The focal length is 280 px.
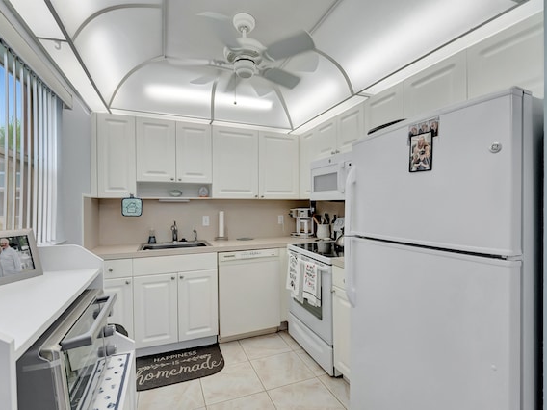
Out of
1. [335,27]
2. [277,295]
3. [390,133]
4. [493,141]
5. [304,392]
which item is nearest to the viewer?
[493,141]

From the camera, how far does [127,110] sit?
102 inches

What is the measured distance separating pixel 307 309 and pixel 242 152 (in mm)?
1702

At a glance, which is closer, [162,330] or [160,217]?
[162,330]

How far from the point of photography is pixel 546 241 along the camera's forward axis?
2.94 feet

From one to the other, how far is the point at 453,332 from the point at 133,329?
2386 mm

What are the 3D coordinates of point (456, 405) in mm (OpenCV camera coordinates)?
(660, 721, 989)

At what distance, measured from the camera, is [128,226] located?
2.92 metres

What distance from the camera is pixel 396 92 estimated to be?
72.6 inches

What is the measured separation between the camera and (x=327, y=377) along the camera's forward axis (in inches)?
85.1

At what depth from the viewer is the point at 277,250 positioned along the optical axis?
9.42 ft

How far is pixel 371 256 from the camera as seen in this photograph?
1400 mm

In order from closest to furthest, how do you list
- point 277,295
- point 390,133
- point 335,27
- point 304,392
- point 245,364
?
point 390,133 → point 335,27 → point 304,392 → point 245,364 → point 277,295

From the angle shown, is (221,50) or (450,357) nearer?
(450,357)

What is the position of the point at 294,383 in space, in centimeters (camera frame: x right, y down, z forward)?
(16, 134, 211)

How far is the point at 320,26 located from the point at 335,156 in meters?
0.93

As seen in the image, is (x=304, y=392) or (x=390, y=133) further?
(x=304, y=392)

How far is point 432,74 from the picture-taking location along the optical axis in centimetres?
160

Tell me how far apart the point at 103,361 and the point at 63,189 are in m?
1.57

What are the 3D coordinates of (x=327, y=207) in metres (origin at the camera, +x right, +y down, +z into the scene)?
(0.63, 0.03, 3.23)

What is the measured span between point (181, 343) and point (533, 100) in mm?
2898

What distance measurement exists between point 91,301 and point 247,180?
81.6 inches

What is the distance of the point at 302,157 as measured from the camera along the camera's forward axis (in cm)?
314
